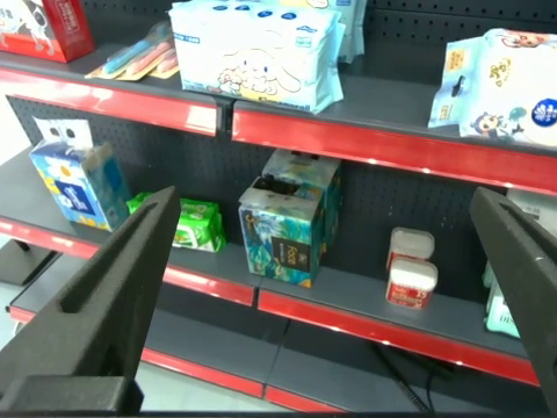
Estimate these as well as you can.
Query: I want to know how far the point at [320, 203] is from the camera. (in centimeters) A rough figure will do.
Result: About 67 cm
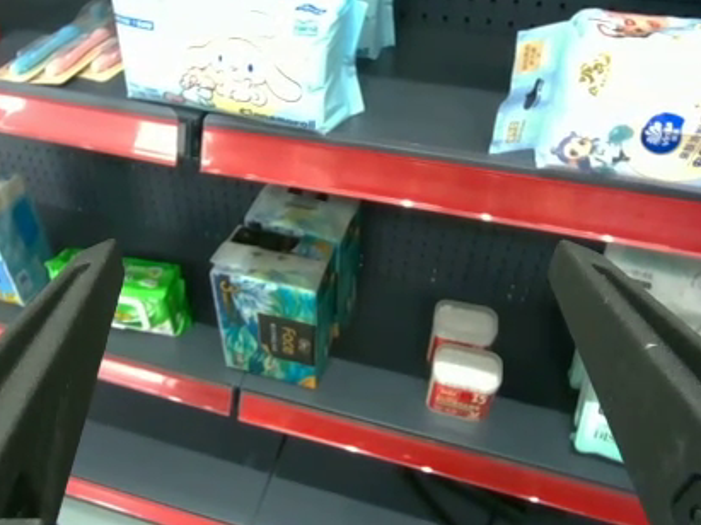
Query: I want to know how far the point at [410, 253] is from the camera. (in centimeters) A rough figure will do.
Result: About 88 cm
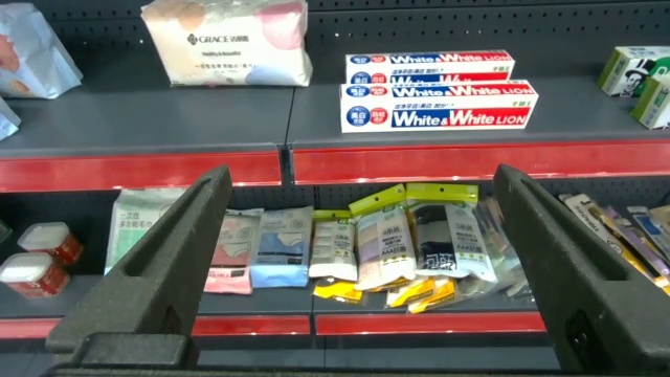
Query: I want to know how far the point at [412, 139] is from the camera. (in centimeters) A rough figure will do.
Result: About 36 cm
